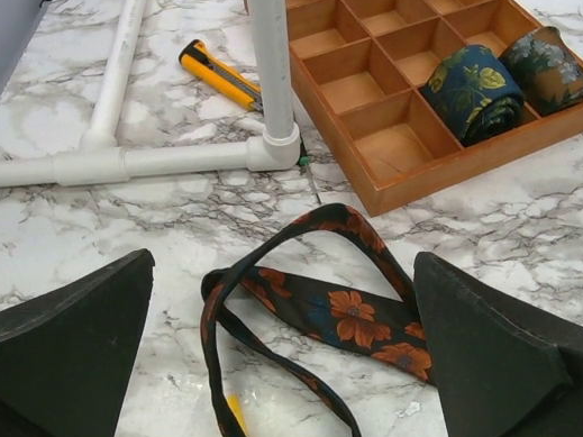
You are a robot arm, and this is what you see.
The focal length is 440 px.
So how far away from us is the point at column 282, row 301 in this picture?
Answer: about 36.0cm
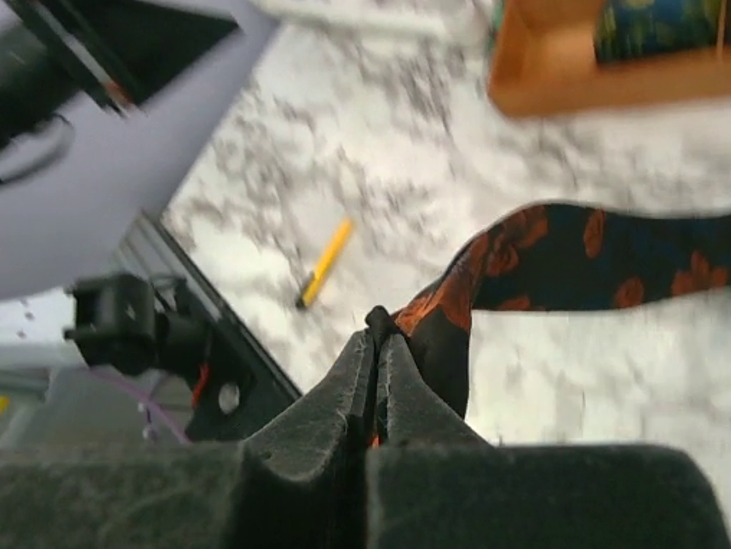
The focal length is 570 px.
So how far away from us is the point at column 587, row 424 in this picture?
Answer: about 37.6cm
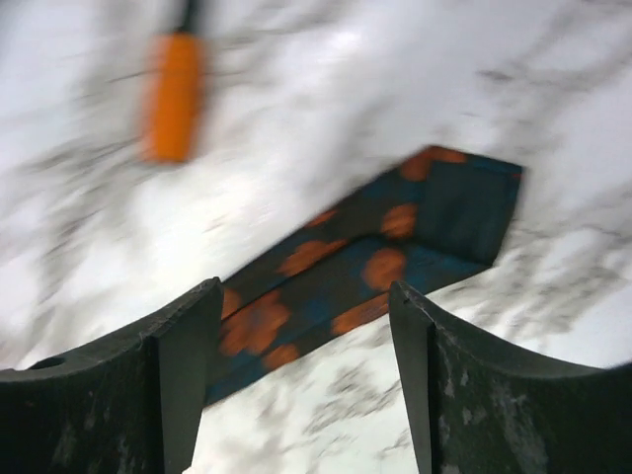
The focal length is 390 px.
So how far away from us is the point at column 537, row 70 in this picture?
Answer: about 19.5cm
